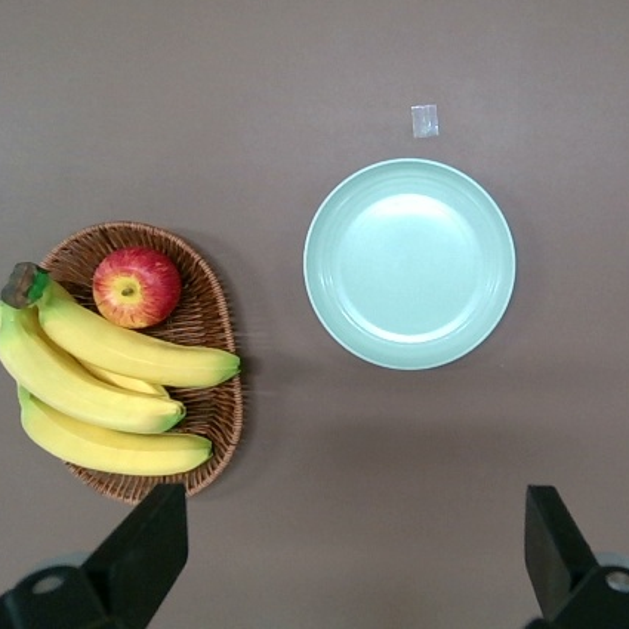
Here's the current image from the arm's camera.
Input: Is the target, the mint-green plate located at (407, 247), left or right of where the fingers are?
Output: right
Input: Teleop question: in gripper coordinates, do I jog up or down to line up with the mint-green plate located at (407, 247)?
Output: up
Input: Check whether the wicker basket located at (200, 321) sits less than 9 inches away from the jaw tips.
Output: no
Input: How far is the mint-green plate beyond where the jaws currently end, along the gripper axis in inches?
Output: approximately 15.6 inches
